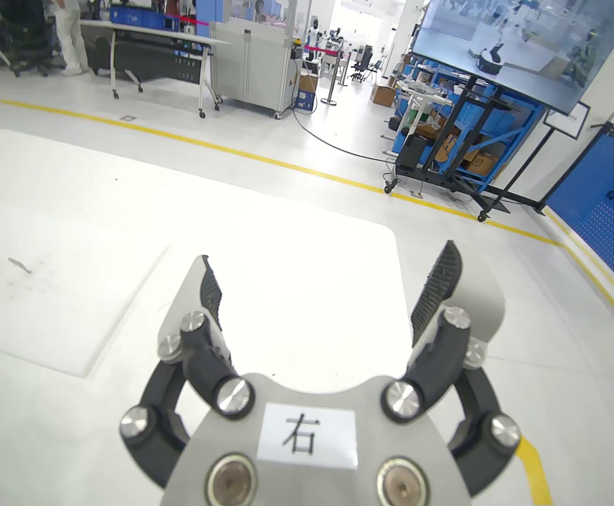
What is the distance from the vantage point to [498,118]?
2.138 meters

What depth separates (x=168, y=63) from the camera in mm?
2424

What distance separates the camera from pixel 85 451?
0.187m

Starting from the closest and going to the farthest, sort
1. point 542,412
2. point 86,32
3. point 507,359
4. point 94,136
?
point 542,412 < point 507,359 < point 94,136 < point 86,32

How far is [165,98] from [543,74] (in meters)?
4.048

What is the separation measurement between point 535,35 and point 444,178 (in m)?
1.232

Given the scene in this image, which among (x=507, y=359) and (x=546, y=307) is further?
(x=546, y=307)

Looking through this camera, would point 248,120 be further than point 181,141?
Yes

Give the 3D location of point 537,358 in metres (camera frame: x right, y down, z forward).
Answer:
(1.233, 0.616, 1.167)

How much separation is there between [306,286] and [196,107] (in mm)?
3546

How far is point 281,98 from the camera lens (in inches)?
118.54

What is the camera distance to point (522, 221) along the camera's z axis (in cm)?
221.1

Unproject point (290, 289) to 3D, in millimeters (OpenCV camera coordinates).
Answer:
(-26, 70, 357)

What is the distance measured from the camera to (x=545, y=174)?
95.72 inches

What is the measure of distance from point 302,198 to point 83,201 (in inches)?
62.71

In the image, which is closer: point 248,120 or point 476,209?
point 476,209

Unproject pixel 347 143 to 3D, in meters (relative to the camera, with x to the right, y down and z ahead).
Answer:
(0.505, -1.323, 2.982)

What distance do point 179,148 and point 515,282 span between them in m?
3.014

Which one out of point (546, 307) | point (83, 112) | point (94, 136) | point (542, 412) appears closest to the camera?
point (542, 412)

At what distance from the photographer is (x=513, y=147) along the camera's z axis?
88.15 inches

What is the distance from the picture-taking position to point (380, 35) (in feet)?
15.104

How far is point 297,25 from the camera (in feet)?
10.090

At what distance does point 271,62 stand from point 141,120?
1.680 metres
